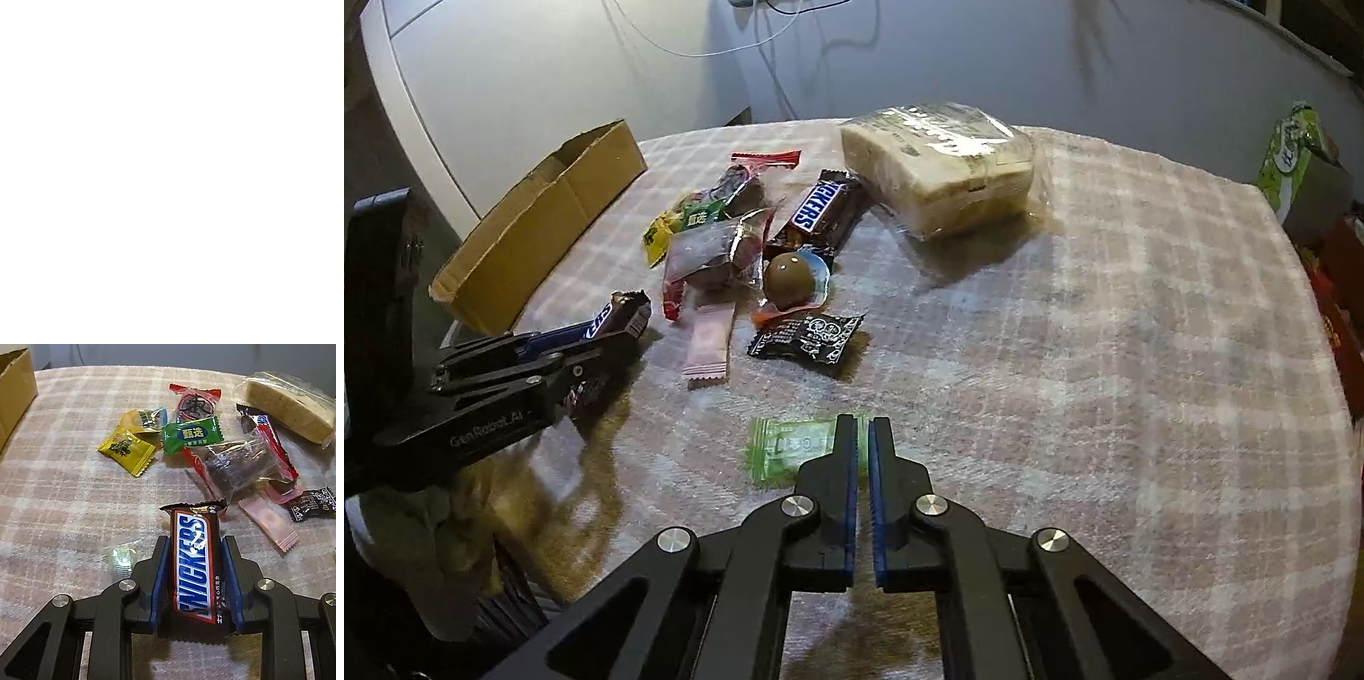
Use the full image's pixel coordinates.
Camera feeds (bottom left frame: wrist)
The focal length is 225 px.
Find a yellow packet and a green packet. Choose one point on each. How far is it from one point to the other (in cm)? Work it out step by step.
Yellow packet: pixel (127, 451), depth ≈ 16.5 cm
Green packet: pixel (193, 434), depth ≈ 16.8 cm
Gap in the image plane ≈ 5.2 cm
Depth gap = 16.8 − 16.5 = 0.3 cm
Straight-line distance = √(gap in the image plane² + depth gap²) = √(5.2² + 0.3²) = 5.2 cm
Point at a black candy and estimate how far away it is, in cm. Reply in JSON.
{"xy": [314, 505], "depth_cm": 16.2}
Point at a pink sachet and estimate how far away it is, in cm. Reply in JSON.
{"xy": [268, 525], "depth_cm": 14.7}
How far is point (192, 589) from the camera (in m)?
0.096
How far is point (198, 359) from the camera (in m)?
0.660
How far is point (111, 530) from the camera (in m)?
0.131
